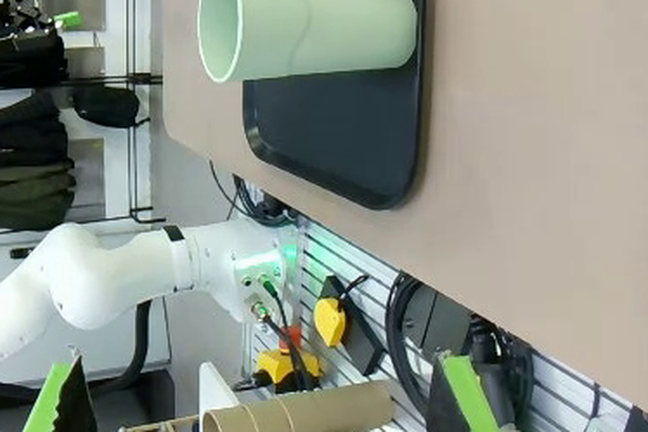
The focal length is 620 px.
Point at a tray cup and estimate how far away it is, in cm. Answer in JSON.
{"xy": [312, 26], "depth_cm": 42.7}
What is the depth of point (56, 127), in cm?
393.8
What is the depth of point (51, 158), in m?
3.940
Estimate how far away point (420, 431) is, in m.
0.750
